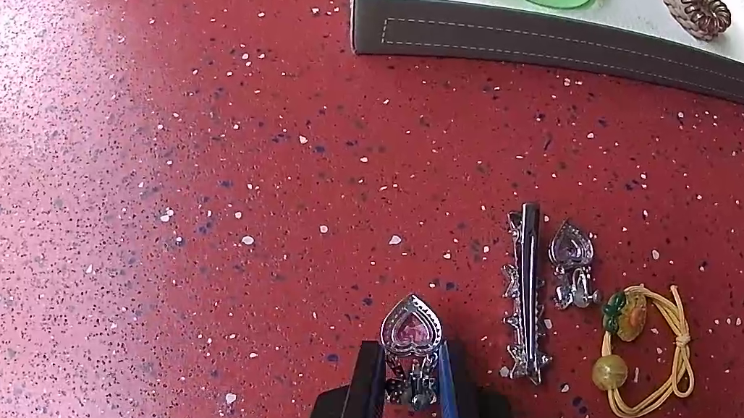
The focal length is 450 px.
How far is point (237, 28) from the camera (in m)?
0.17
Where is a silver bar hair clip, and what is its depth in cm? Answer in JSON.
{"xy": [526, 353], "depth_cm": 14.1}
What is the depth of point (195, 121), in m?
0.15
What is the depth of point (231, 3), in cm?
17.3
